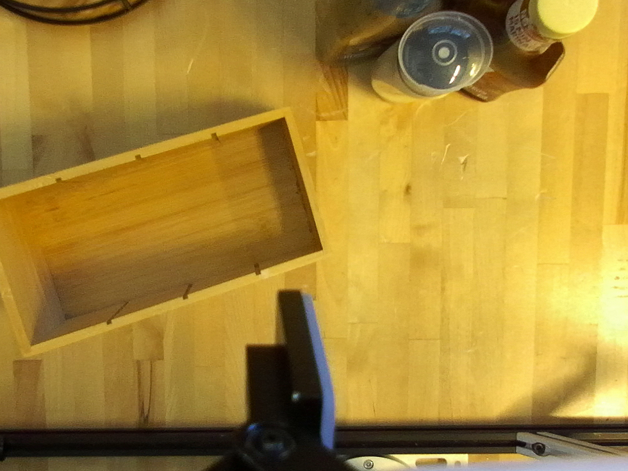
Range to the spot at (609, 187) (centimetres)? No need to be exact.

Depth: 64 centimetres.

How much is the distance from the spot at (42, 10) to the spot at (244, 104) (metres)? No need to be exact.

Around 0.19 metres, point to point.

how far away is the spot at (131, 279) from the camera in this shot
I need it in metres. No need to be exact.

Roughly 0.59 metres from the viewpoint.

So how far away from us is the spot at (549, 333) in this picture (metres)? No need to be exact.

The camera is 0.64 metres from the spot at (549, 333).

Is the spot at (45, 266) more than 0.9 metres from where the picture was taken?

No.

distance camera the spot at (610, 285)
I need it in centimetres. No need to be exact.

It's about 65 centimetres away.

